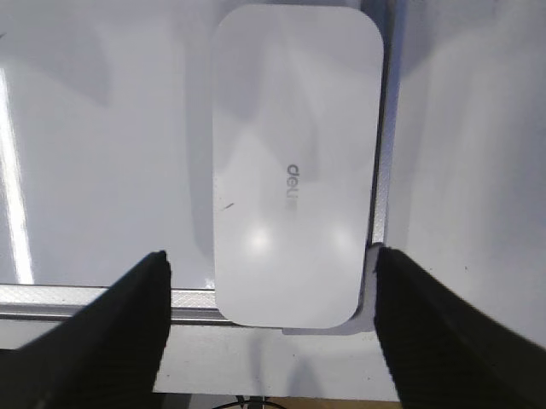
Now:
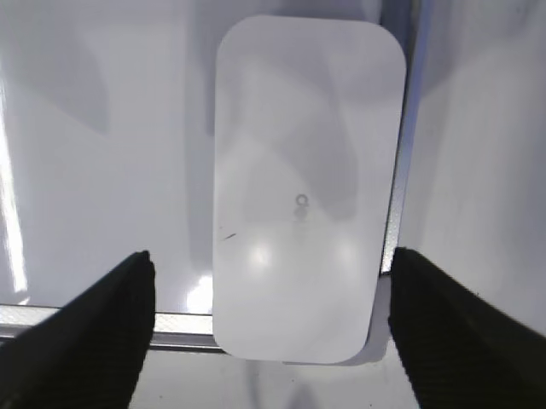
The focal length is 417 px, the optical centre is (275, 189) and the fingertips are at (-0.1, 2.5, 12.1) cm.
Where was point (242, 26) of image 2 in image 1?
[235, 17]
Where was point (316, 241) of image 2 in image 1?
[308, 211]
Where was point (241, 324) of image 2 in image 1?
[242, 291]
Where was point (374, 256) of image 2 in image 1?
[361, 223]
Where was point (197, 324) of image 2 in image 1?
[203, 299]
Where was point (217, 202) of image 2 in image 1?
[215, 174]
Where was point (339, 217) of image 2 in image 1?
[328, 190]
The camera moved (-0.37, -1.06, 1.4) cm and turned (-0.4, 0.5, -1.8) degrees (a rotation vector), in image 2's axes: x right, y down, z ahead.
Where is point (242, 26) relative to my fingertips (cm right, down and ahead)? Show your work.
Match in image 1: (235, 17)
Lens distortion: small
Corrected for the turn = (235, 17) rotated by (0.4, -0.5, 1.8) degrees = (237, 12)
Disparity in y = 12 - 26 = -14 px
Pixels from centre = 12 - 189 = -177 px
Depth = (focal length * move down - pixels from centre * move ahead) / disparity = (417 * (-1.06) - (-177) * 1.4) / (-14) = (-442.02 - (-247.8)) / (-14) = -194.22 / (-14) = 13.9 cm
Right of the camera = (x - centre x) * depth / focal length = (242 - 275) * 13.9 / 417 = -1.1 cm
Down from the camera = (y - centre y) * depth / focal length = (26 - 189) * 13.9 / 417 = -5.4 cm
Offset = (right, down, depth) - fingertips = (-1.1, -5.4, 13.9) - (-0.1, 2.5, 12.1) = (-1.0, -7.9, 1.8) cm
Between the fingers? no
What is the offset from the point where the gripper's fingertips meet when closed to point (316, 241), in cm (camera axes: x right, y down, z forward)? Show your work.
Match in image 1: (308, 211)
Lens distortion: small
Corrected for the turn = (308, 211) rotated by (0.4, -0.5, 1.8) degrees = (304, 209)
Disparity in y = 209 - 241 = -32 px
Pixels from centre = 209 - 189 = 20 px
Depth = (focal length * move down - pixels from centre * move ahead) / disparity = (417 * (-1.06) - 20 * 1.4) / (-32) = (-442.02 - 28) / (-32) = -470.02 / (-32) = 14.7 cm
Right of the camera = (x - centre x) * depth / focal length = (316 - 275) * 14.7 / 417 = 1.4 cm
Down from the camera = (y - centre y) * depth / focal length = (241 - 189) * 14.7 / 417 = 1.8 cm
Offset = (right, down, depth) - fingertips = (1.4, 1.8, 14.7) - (-0.1, 2.5, 12.1) = (1.5, -0.7, 2.6) cm
Between the fingers? no
